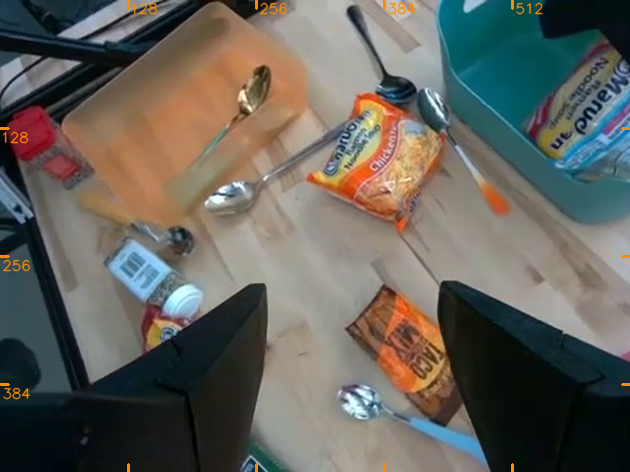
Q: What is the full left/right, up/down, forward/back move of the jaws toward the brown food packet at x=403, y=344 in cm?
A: For the jaws to reach the brown food packet at x=403, y=344, they need to travel 6.5 cm right, 18.2 cm down and 24.1 cm forward.
